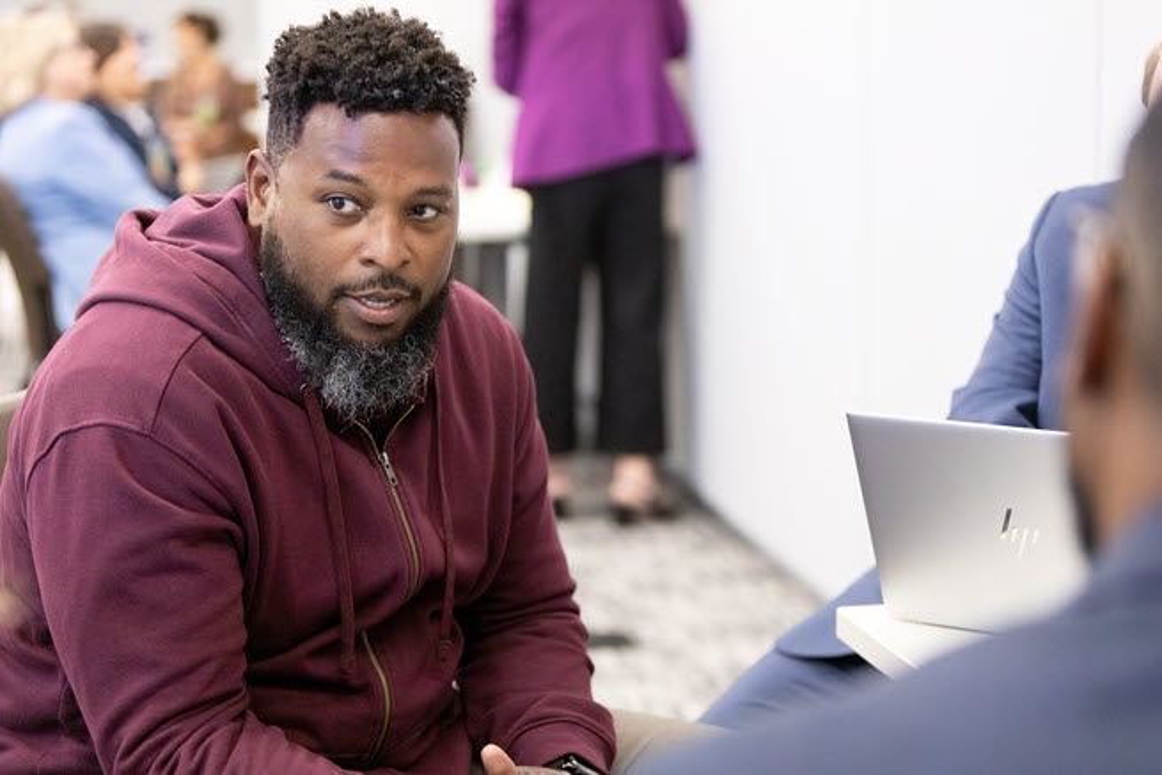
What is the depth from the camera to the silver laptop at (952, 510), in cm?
155.0
